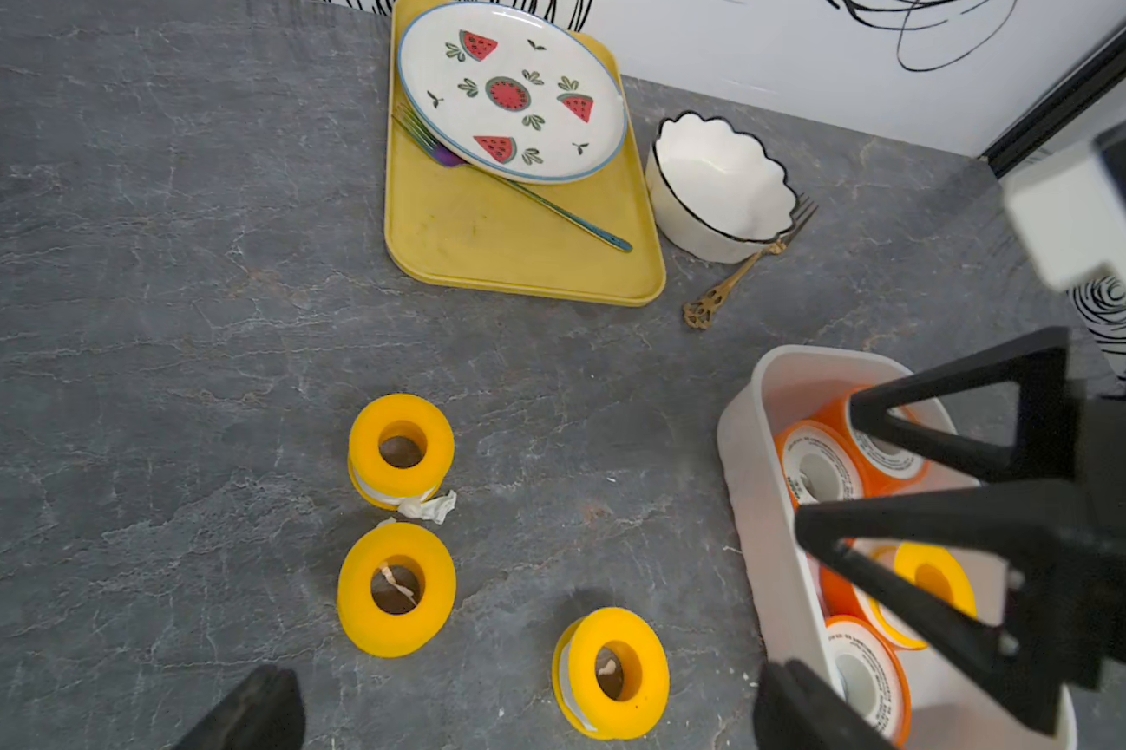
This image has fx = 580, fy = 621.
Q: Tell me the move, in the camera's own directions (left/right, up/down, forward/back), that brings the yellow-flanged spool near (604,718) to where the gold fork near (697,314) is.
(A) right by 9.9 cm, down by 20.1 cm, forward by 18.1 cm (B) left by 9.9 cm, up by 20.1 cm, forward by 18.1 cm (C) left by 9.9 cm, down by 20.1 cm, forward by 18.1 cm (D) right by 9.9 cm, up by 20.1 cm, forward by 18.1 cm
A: D
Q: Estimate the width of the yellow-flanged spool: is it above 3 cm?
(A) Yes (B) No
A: A
